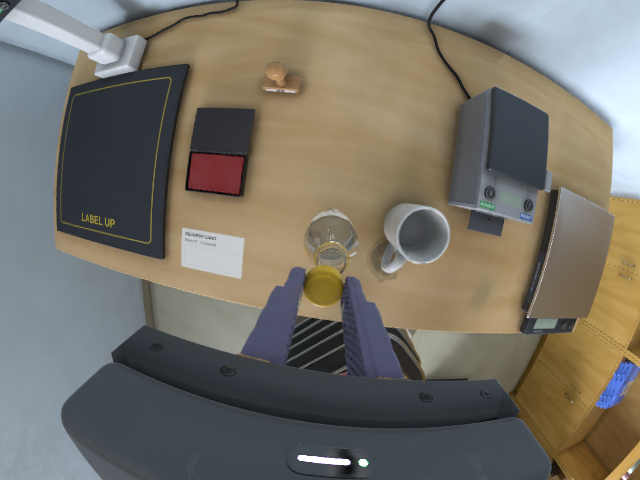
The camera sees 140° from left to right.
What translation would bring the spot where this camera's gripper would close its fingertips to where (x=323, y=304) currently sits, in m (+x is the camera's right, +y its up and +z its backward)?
(0.000, -0.013, 0.008)

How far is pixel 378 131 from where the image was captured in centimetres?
39.6

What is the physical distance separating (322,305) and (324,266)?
0.100 feet

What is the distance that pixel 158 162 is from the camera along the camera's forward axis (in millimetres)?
401

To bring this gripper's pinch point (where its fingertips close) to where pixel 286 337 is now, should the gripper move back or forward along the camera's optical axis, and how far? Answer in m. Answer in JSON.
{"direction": "back", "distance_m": 0.099}

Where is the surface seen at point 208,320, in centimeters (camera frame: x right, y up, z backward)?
(-64.5, -46.6, -136.8)

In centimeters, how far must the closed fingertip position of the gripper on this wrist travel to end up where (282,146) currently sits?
28.4

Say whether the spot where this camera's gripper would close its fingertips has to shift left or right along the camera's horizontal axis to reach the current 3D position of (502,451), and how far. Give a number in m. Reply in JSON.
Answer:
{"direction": "right", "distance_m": 0.044}

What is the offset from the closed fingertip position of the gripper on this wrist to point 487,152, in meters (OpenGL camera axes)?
(0.226, 0.156, -0.087)

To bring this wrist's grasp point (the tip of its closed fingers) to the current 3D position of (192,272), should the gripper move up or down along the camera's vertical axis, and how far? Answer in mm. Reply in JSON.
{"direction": "down", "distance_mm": 26}

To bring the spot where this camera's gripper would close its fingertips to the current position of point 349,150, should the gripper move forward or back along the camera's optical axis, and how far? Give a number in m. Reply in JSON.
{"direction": "forward", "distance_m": 0.200}

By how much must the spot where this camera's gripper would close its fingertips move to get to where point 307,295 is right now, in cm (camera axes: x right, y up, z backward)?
(-1.2, -0.6, 0.9)

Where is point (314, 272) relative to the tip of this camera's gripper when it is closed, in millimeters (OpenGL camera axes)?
(-7, 12, 12)

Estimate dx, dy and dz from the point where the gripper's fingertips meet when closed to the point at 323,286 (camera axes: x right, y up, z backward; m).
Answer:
(0.000, 0.002, 0.011)

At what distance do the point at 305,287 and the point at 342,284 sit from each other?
0.092ft

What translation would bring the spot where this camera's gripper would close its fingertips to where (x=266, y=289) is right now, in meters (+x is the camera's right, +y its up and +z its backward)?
(-0.099, -0.052, -0.252)

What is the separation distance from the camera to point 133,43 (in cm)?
32.4

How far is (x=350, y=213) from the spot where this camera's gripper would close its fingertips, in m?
0.239

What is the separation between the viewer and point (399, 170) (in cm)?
40.8

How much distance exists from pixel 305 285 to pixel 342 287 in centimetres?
2.8
